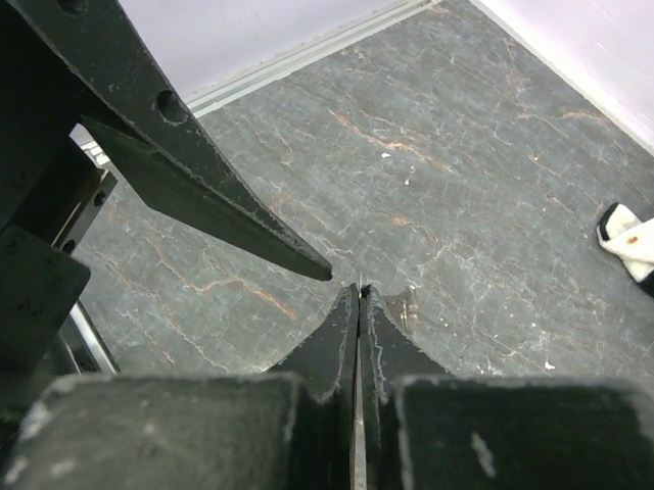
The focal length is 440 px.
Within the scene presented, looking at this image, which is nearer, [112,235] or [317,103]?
[112,235]

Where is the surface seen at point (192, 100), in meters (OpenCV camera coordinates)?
(-0.178, -0.193, 0.605)

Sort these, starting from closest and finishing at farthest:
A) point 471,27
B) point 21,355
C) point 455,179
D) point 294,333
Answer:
point 21,355 → point 294,333 → point 455,179 → point 471,27

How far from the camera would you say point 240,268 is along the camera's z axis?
49.1cm

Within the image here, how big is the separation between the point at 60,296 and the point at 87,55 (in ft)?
0.274

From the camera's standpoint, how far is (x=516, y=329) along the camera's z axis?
469mm

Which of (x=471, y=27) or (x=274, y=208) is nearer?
(x=274, y=208)

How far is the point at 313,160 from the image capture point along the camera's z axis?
555 millimetres

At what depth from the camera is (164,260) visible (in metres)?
0.492

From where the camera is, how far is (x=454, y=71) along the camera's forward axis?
632 mm

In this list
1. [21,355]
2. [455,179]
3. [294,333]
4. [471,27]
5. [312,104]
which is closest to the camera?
[21,355]

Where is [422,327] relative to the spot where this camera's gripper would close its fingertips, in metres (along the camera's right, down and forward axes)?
(0.092, 0.071, 0.319)

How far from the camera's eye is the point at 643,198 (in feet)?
1.802

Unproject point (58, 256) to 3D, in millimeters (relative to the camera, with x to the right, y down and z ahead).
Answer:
(-81, 4, 141)

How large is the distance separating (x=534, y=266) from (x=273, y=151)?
34.7 cm

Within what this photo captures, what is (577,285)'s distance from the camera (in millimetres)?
494

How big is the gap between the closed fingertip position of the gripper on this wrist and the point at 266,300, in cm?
33.9

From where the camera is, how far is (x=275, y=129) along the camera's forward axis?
22.63 inches

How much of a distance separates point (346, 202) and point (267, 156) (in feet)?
0.382

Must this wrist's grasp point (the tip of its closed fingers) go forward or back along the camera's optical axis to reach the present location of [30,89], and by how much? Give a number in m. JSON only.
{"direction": "back", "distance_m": 0.041}

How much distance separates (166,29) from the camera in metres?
0.547

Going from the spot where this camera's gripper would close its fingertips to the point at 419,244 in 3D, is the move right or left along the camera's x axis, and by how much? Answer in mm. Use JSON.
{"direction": "right", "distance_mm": 97}

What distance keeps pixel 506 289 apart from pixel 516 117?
10.35 inches

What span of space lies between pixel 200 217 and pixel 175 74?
51.2 centimetres

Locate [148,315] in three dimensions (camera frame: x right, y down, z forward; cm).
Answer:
(-18.1, 7.2, 46.6)

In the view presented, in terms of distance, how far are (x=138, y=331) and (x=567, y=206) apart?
1.709ft

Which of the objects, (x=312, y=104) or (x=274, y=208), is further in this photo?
(x=312, y=104)
